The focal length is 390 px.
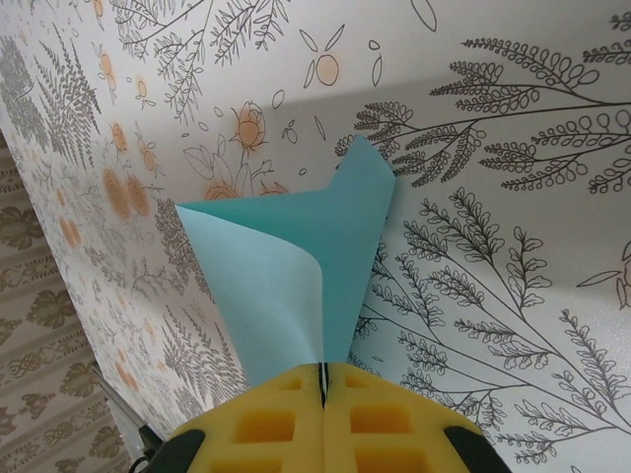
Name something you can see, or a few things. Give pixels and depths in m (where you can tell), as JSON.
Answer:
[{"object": "sheet", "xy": [296, 256]}, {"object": "floral-patterned tabletop", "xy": [513, 246], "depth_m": 0.100}]

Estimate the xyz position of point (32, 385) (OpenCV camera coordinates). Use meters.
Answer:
(-0.466, 0.244, 0.619)

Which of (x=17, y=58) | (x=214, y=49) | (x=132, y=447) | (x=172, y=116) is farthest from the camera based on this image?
(x=132, y=447)

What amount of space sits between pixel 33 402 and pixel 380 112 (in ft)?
2.52

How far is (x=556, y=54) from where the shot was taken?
0.08 m

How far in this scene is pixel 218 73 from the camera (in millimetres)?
158

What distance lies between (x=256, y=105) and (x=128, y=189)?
164 mm

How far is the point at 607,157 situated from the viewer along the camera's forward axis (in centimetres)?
8.0

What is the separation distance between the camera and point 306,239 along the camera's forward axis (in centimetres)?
10.4

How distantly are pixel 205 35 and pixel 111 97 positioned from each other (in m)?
0.12

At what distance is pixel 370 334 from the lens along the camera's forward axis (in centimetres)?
14.9

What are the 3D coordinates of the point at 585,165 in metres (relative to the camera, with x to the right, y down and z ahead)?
(0.058, -0.015, 0.083)

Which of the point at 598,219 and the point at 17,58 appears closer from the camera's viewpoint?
the point at 598,219

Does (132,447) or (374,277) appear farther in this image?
(132,447)

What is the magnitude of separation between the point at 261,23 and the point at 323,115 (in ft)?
0.13

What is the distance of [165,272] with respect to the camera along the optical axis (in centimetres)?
27.5

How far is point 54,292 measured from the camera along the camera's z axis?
2.059 ft

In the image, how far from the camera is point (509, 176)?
9.5 centimetres
